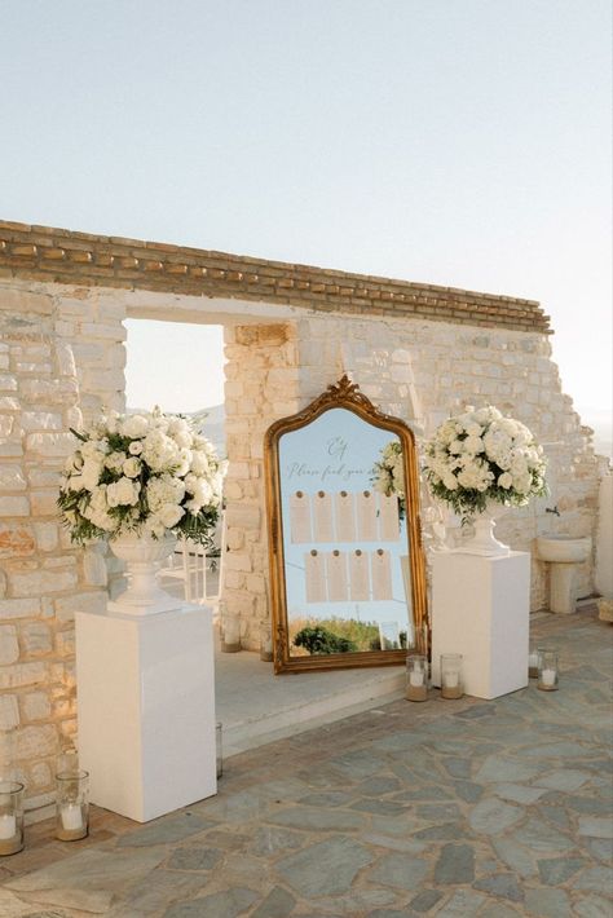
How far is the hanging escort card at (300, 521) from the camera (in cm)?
650.4
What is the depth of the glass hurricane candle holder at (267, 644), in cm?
668.8
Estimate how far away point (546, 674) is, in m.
6.29
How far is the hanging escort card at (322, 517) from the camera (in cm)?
655.5
